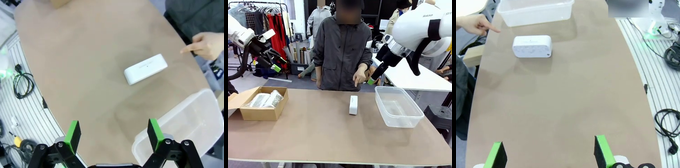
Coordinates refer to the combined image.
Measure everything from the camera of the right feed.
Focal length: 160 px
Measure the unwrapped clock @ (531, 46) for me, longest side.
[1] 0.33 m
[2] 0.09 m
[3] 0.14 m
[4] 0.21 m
3
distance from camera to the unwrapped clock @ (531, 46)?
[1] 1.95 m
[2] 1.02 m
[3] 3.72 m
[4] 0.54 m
4
